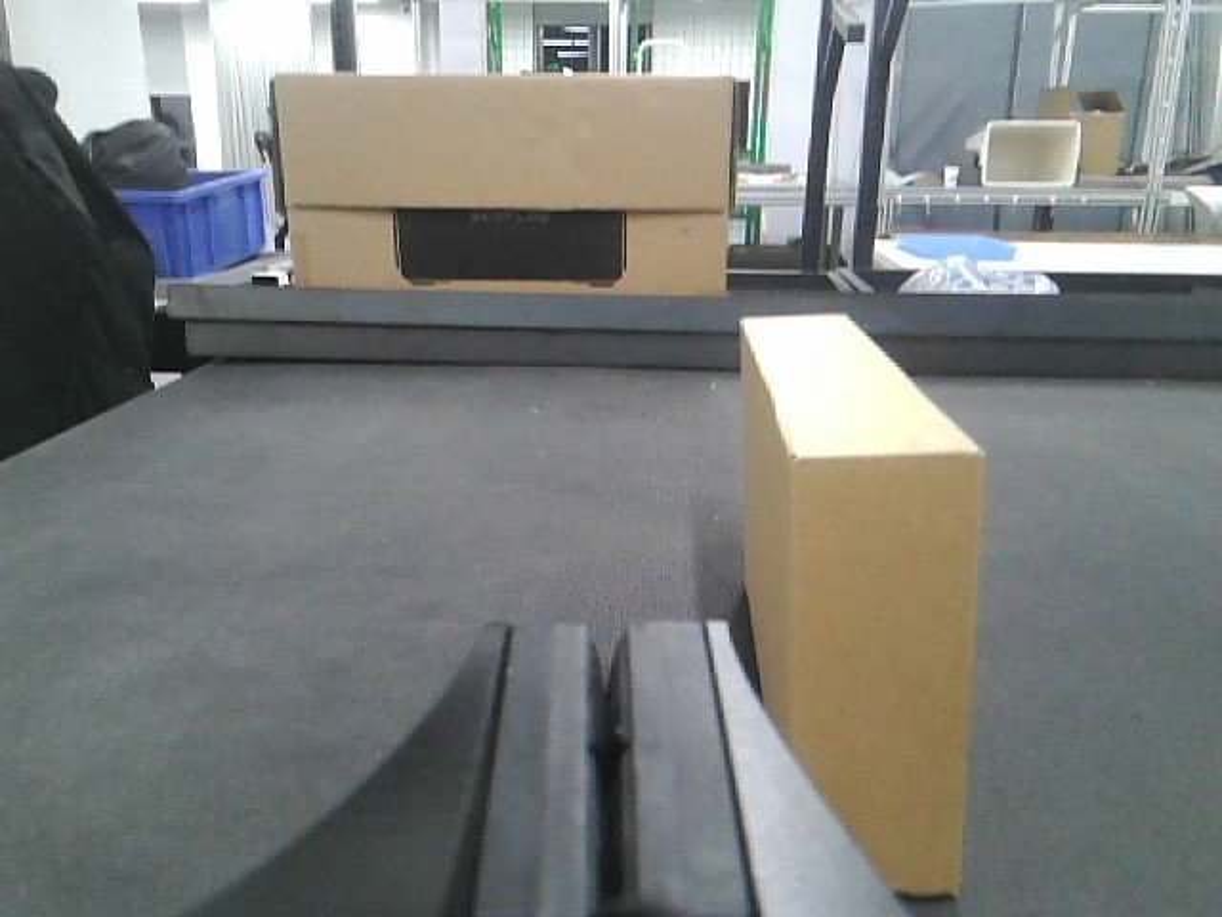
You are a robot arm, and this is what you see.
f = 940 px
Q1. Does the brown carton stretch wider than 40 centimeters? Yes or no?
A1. No.

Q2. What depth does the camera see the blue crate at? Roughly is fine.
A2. About 161 centimeters.

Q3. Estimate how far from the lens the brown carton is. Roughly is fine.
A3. About 97 centimeters.

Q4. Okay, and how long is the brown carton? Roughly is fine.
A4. About 46 centimeters.

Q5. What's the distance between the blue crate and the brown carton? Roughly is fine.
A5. About 87 centimeters.

